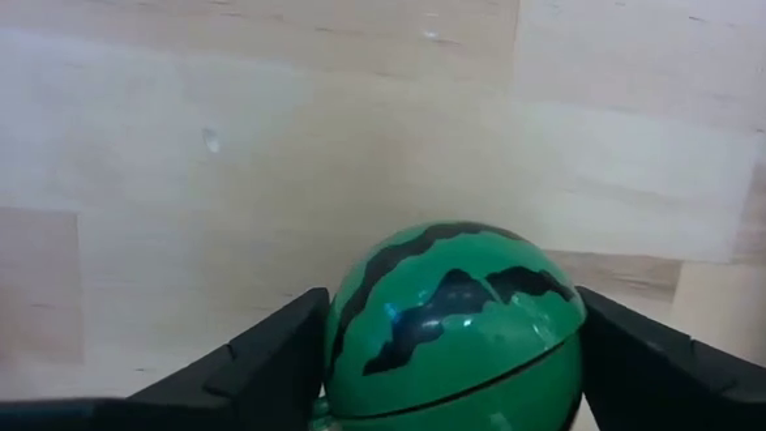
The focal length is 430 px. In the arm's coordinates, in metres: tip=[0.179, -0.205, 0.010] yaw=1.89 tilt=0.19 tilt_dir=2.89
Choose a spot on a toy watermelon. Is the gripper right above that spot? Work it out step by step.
Toy watermelon: pixel (456, 342)
Going straight down, the gripper lands at: (457, 304)
Error right in the image ≈ -0.007 m
Error up in the image ≈ 0.005 m (as if seen from straight overhead; perspective puts the point's pixel below the landing spot)
Image right, in the arm's axes = (cos(yaw), sin(yaw)) = (cos(1.89), sin(1.89)) = (-0.314, 0.949)
Image up, in the arm's axes = (-sin(yaw), cos(yaw)) = (-0.949, -0.314)
Move = error right × image right + error up × image up = -0.007 × (-0.314, 0.949) + 0.005 × (-0.949, -0.314) = (-0.003, -0.008) m
Target = tip + move = (0.179, -0.205) + (-0.003, -0.008) = (0.176, -0.213) m
Length of the move = √((-0.003)² + (-0.008)²) = 0.009 m
Lined up (within 0.02 m)? 0.009 < 0.02, so yes
